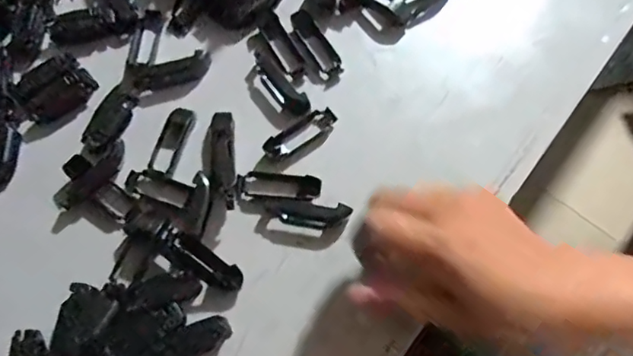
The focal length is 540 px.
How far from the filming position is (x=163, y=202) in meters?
0.352

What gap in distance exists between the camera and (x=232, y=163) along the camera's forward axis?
362 millimetres

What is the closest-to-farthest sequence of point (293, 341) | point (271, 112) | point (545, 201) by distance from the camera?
point (293, 341)
point (271, 112)
point (545, 201)

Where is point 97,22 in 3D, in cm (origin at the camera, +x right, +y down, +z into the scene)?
(-15.9, -11.3, 39.1)

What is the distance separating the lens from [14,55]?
1.237 ft

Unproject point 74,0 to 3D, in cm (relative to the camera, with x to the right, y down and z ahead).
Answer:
(-17.6, -12.9, 39.2)

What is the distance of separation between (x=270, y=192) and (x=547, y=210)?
0.729 m

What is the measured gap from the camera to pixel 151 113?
371mm

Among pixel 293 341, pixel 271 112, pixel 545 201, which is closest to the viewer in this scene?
pixel 293 341

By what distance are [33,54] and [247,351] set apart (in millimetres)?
255

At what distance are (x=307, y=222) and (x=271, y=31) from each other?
14.5 centimetres

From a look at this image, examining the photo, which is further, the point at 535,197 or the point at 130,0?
the point at 535,197

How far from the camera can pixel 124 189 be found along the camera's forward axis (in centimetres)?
35.2

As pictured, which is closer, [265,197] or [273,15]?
[265,197]

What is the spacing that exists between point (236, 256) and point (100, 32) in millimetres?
194

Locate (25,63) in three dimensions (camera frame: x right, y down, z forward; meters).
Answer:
(-0.204, -0.080, 0.377)

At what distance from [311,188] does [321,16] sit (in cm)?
13.6

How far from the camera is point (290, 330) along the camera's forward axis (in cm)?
32.8

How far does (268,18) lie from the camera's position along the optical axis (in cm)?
39.5

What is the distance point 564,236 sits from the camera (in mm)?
931

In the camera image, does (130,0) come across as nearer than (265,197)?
No

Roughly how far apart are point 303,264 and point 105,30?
223 mm

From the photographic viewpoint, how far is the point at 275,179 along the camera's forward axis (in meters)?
0.358
